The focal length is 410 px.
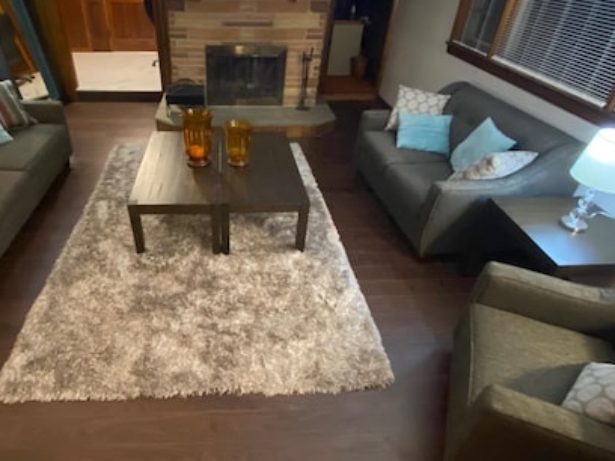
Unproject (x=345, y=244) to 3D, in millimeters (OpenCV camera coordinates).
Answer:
(234, 90, 2855)

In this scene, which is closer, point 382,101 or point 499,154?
point 499,154

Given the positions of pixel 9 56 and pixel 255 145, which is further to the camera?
pixel 9 56

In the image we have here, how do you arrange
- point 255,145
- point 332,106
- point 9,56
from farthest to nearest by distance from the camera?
point 332,106 → point 9,56 → point 255,145

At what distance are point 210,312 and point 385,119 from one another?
2182 millimetres

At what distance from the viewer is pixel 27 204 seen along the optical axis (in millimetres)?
2430

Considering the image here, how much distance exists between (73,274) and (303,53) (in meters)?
3.30

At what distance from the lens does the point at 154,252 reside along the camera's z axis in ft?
8.23

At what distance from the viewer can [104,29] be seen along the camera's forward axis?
6033mm

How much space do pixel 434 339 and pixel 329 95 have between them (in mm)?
3765

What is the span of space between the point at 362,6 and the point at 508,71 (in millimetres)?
3137

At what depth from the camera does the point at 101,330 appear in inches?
77.9

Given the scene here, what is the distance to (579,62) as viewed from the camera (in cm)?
275

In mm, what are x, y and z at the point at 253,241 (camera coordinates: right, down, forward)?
(-376, 72, 2721)

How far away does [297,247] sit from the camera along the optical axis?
2684 mm

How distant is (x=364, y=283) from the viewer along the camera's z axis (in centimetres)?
257

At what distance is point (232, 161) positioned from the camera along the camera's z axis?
263 centimetres

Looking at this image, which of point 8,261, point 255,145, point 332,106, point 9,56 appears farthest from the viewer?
point 332,106

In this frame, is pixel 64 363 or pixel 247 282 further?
pixel 247 282

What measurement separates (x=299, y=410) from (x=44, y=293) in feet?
4.99

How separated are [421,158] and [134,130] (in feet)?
9.28

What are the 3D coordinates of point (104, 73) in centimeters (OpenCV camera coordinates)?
(-286, -223, 525)

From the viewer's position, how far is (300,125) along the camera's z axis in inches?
168
